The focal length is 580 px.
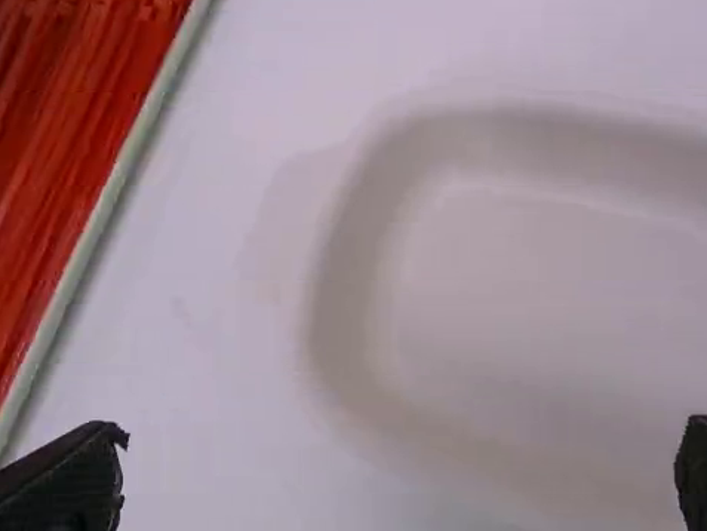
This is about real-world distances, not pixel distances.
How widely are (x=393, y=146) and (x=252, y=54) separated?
0.12 m

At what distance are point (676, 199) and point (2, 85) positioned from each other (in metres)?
0.34

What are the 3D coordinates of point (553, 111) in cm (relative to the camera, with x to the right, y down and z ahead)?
(7.6, -5.8, 21.3)

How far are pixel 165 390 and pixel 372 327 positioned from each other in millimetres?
97

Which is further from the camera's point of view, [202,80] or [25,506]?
[202,80]

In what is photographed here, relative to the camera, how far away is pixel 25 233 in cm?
29.3

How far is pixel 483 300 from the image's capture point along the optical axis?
233 mm

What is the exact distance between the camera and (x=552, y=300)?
0.23 metres

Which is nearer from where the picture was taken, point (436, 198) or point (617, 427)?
point (617, 427)

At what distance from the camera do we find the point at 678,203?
0.22 metres

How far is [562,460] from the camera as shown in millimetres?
206

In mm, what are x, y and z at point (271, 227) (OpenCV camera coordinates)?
(-37, -18, 272)

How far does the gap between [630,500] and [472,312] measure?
0.09 m

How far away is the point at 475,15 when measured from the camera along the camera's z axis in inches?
10.88

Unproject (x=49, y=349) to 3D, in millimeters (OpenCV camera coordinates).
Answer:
(-141, 39, 283)

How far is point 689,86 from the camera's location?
0.780 feet

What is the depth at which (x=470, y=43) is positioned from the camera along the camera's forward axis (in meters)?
0.27

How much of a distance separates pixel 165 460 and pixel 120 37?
21.5cm

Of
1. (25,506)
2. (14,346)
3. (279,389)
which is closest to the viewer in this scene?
(25,506)

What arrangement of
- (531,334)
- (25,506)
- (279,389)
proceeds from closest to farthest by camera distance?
(25,506) → (531,334) → (279,389)

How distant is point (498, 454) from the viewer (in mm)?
211

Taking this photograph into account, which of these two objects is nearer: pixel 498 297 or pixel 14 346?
pixel 498 297

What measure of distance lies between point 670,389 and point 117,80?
29.3 cm
